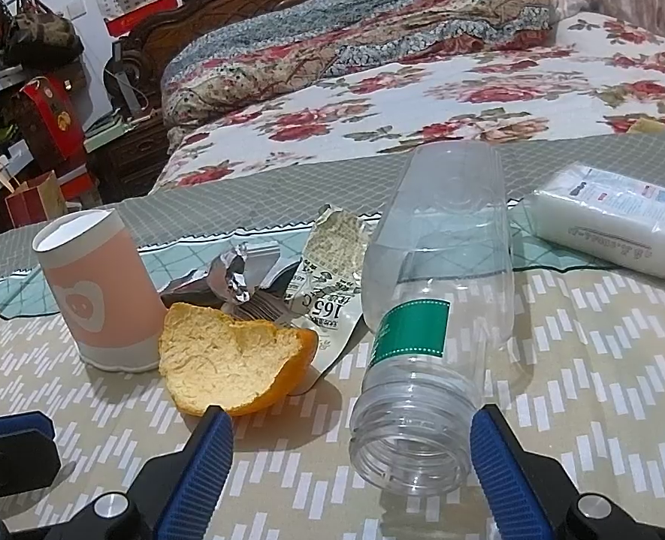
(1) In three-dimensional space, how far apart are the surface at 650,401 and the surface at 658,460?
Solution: 1.1 inches.
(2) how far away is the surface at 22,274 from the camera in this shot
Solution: 16.6 inches.
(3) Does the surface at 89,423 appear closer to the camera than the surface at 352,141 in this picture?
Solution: Yes.
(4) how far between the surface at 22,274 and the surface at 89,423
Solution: 11.9 inches.
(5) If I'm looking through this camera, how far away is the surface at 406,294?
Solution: 6.7 inches.
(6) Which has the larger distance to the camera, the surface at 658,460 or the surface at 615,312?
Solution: The surface at 615,312.
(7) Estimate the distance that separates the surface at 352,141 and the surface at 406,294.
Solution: 24.4 inches.
